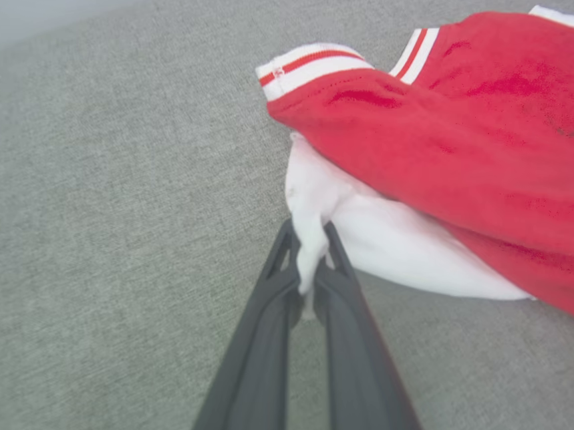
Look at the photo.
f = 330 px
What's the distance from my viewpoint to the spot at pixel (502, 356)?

about 135mm

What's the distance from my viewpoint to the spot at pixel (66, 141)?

about 188mm

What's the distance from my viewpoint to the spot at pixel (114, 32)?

about 226mm

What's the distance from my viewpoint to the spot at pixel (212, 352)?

about 142mm

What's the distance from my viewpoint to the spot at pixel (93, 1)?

about 356mm

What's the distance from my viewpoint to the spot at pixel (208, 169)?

about 173mm

